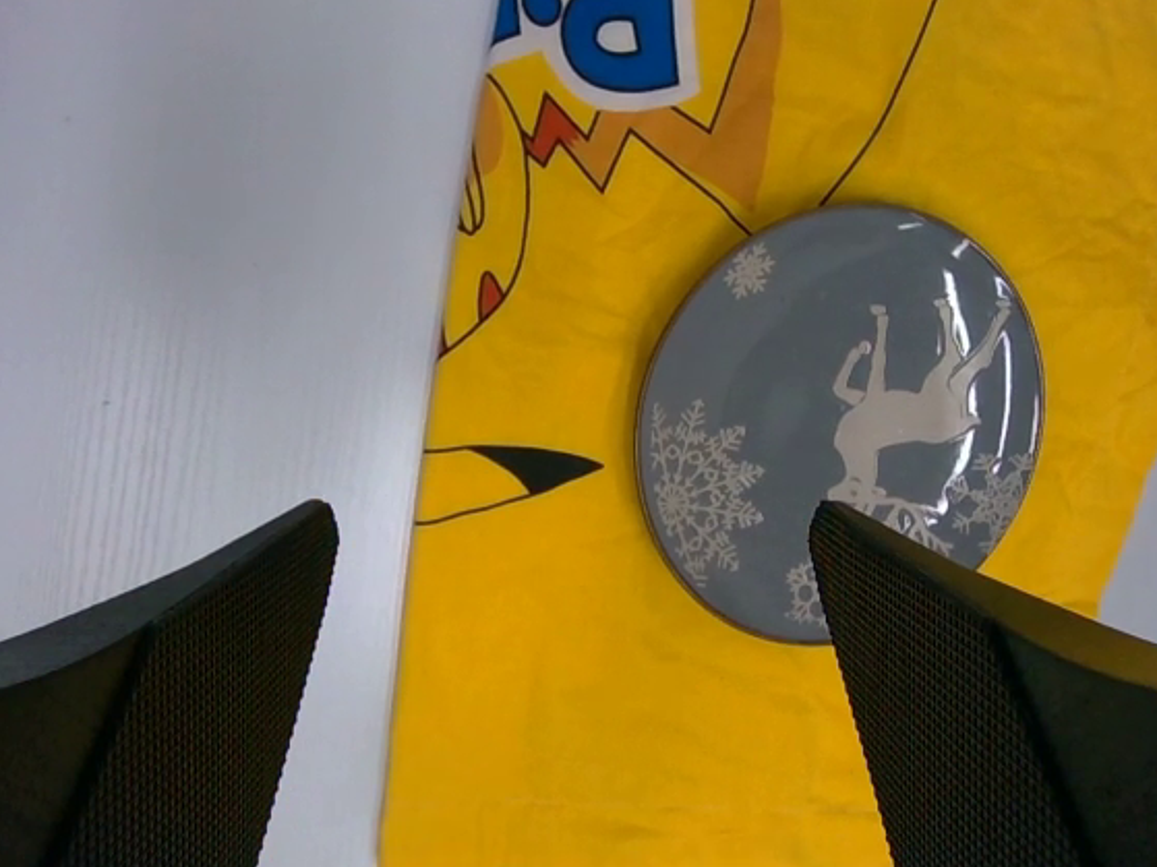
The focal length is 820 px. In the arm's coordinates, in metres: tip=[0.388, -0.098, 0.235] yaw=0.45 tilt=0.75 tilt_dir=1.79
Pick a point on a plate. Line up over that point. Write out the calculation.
Plate: pixel (851, 359)
Spot straight below the gripper: (471, 392)
Offset right in the picture ≈ 0.181 m
Offset up in the picture ≈ 0.013 m
Picture right, in the arm's axes = (cos(yaw), sin(yaw)) = (cos(0.45), sin(0.45)) = (0.900, 0.435)
Picture up, in the arm's axes = (-sin(yaw), cos(yaw)) = (-0.435, 0.900)
Move = offset right · picture right + offset up · picture up = 0.181 · (0.900, 0.435) + 0.013 · (-0.435, 0.900) = (0.157, 0.090) m
New position = tip + move = (0.388, -0.098) + (0.157, 0.090) = (0.545, -0.008) m
Length of the move = √(0.157² + 0.090²) = 0.181 m
Lined up to begin with (within 0.02 m)? 0.181 ≥ 0.02, so no
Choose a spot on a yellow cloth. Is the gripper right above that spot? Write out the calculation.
Yellow cloth: pixel (590, 725)
Spot straight below the gripper: (471, 392)
Offset right in the picture ≈ 0.056 m
Offset up in the picture ≈ -0.167 m
Picture right, in the arm's axes = (cos(yaw), sin(yaw)) = (cos(0.45), sin(0.45)) = (0.900, 0.435)
Picture up, in the arm's axes = (-sin(yaw), cos(yaw)) = (-0.435, 0.900)
Move = offset right · picture right + offset up · picture up = 0.056 · (0.900, 0.435) + (-0.167) · (-0.435, 0.900) = (0.123, -0.126) m
New position = tip + move = (0.388, -0.098) + (0.123, -0.126) = (0.511, -0.224) m
Length of the move = √(0.123² + (-0.126)²) = 0.176 m
Lined up (within 0.02 m)? 0.176 ≥ 0.02, so no
